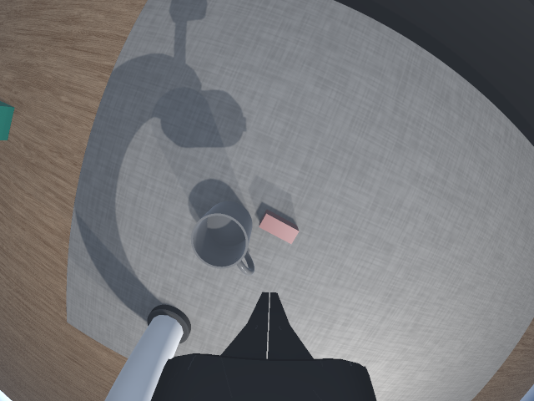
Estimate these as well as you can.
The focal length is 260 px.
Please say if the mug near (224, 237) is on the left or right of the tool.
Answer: left
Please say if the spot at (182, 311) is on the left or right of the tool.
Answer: left
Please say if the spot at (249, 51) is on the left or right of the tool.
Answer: left
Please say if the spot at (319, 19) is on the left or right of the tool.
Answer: right
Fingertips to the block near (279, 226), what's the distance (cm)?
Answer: 22.3
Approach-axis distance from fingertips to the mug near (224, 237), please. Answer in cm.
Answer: 24.1
